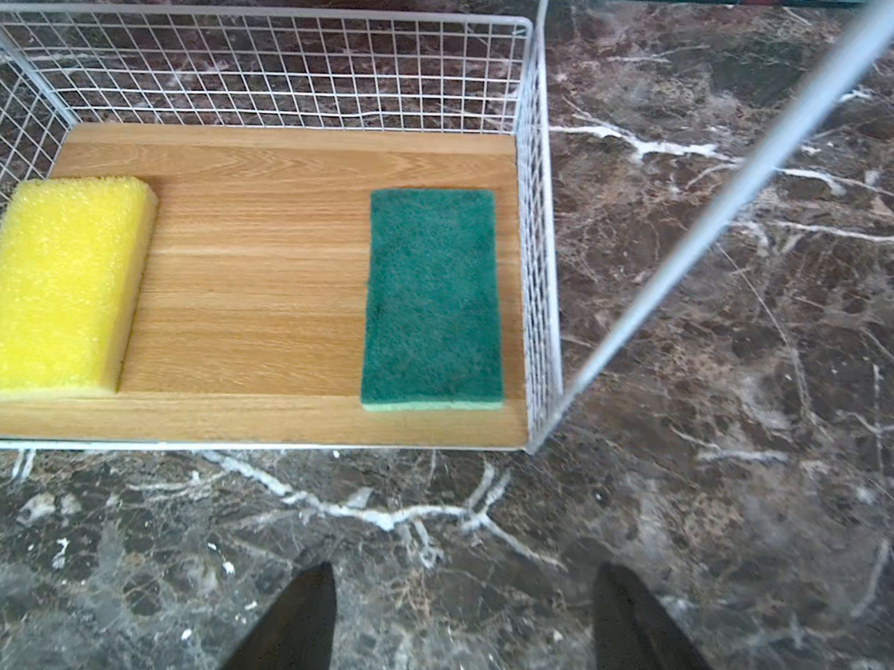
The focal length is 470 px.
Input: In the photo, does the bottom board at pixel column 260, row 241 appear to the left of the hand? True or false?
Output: True.
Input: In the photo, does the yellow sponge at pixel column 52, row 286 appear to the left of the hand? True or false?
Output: True.
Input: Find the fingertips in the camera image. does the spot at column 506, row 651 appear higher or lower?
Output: Lower.
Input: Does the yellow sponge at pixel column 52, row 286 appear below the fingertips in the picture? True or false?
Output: False.
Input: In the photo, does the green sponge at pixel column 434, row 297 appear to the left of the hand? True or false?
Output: True.
